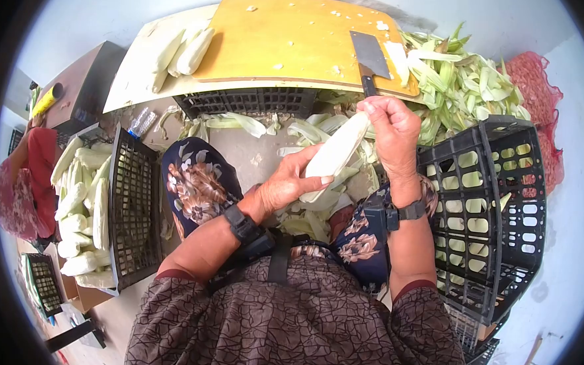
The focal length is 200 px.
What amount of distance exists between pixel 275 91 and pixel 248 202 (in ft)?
1.359

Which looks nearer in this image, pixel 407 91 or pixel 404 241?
pixel 404 241

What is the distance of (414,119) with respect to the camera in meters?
0.215

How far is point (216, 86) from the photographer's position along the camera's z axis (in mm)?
411

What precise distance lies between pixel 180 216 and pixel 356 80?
1.523 ft

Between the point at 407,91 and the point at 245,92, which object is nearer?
the point at 407,91

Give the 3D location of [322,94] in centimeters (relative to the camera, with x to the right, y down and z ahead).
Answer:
(11.0, -33.0, 71.0)

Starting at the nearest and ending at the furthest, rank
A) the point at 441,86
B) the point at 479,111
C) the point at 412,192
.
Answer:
1. the point at 412,192
2. the point at 441,86
3. the point at 479,111

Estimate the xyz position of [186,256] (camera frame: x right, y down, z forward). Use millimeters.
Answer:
(-155, 108, 255)

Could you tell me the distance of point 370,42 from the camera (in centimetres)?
44.9

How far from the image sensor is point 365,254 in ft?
1.128

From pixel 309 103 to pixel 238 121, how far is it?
26.1cm

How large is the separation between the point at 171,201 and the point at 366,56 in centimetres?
55.2

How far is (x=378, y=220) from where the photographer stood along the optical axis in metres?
0.263

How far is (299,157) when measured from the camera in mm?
311

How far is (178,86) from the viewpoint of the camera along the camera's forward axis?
0.400 m

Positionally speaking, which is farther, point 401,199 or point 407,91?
point 407,91

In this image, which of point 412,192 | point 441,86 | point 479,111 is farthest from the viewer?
point 479,111

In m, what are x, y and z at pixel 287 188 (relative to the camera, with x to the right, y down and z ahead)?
(-0.007, 0.009, 0.286)

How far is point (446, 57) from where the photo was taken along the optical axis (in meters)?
0.363

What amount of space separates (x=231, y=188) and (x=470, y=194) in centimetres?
46.0

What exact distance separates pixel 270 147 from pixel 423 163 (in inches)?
19.52

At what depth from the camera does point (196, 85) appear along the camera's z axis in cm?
40.2
